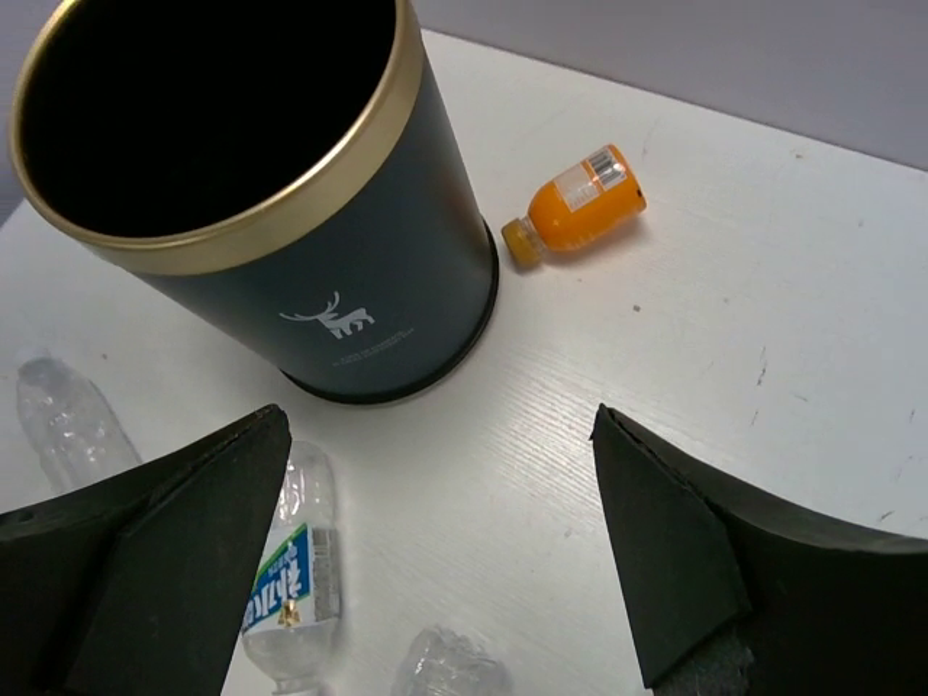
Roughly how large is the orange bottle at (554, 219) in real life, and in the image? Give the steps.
Actual span ≈ 11.7 cm
Edges: (509, 248), (631, 173)
Span in the image = sqrt((631 - 509)^2 + (248 - 173)^2) = 143 px
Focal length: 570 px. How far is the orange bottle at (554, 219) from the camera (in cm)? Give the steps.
Depth = focal length * actual span / span in the image = 570 * 11.7 / 143 = 46.6 cm
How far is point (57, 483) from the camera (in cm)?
54.2
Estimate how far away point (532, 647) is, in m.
0.42
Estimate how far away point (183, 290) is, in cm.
29.4
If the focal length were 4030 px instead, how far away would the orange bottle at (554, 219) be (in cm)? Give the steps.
Depth = focal length * actual span / span in the image = 4030 * 11.7 / 143 = 329.7 cm
